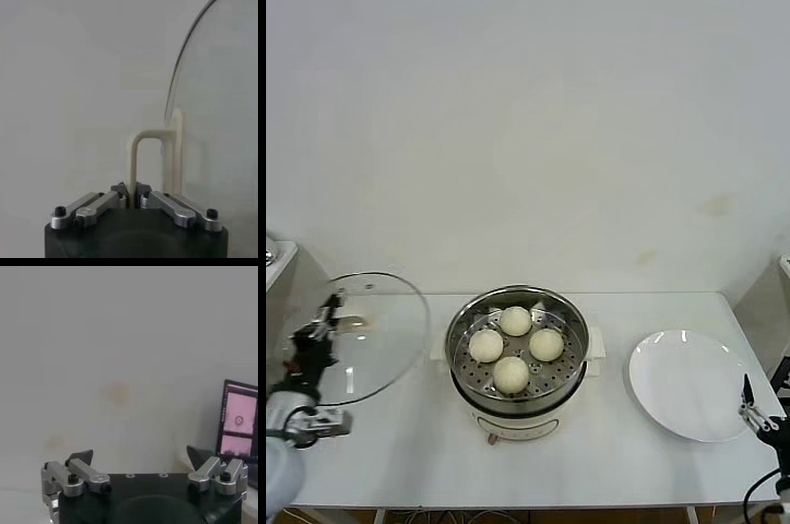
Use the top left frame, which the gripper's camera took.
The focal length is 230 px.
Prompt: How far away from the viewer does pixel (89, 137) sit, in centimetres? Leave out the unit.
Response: 58.3

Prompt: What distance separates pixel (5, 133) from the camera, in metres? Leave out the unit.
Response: 0.594

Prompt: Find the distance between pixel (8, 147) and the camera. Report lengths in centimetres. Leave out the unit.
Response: 59.9

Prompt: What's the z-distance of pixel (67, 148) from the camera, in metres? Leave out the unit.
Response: 0.591

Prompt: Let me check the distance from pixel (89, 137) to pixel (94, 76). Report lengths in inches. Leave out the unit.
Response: 6.0

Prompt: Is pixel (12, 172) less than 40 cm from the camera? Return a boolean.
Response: false

